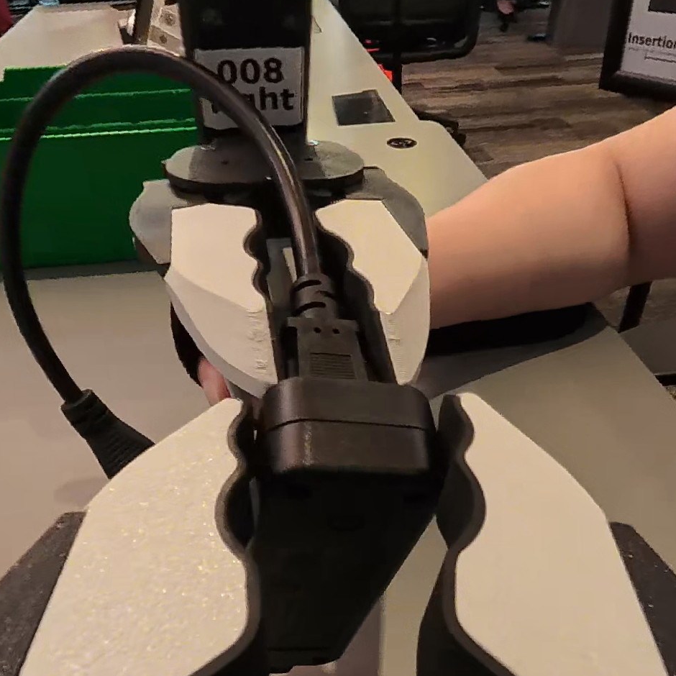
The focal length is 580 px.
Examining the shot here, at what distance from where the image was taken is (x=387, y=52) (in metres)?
2.240

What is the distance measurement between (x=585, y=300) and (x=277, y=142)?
0.294m

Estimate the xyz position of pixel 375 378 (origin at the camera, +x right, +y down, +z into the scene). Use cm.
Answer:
(1.0, 1.1, 14.6)

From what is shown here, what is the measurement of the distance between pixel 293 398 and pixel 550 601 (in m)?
0.062

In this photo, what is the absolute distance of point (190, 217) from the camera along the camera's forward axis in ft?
0.650

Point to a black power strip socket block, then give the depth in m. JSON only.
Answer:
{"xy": [348, 449], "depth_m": 0.109}

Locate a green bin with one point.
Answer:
[38, 172]

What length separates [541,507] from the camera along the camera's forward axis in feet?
0.296

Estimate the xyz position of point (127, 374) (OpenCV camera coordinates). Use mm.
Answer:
(-138, 27, 388)

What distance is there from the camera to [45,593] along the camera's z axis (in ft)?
0.241

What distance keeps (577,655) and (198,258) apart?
14.2cm

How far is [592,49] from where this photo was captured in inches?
161.32

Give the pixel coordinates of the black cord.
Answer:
(11,218)

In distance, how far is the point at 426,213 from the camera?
573 millimetres

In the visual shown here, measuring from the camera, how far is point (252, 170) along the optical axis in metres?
0.221

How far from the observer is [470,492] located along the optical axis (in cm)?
9.5
